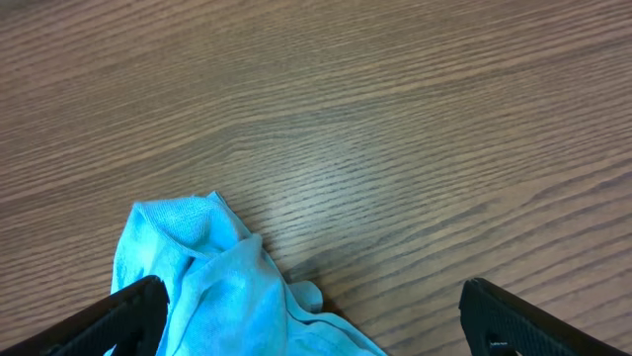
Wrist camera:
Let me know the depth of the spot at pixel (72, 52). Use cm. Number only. 25.2
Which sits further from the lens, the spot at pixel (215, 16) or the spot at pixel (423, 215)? spot at pixel (215, 16)
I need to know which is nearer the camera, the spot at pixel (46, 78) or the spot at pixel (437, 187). spot at pixel (437, 187)
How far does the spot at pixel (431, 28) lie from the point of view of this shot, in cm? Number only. 24.2
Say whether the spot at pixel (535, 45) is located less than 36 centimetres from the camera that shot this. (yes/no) Yes.
